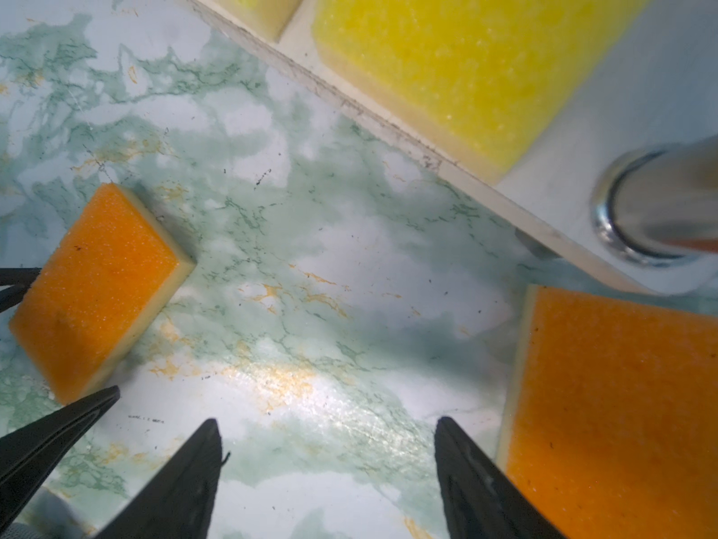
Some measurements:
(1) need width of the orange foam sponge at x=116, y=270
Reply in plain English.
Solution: The true width of the orange foam sponge at x=116, y=270 is 7.5 centimetres.
